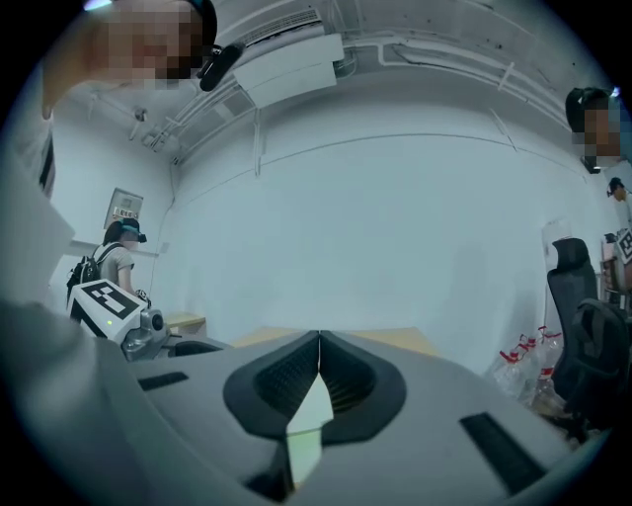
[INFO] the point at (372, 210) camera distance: 893mm
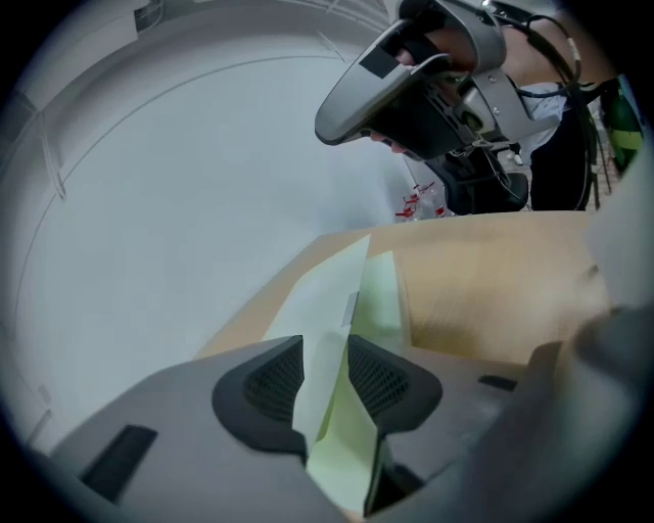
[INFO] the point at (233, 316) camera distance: 700mm
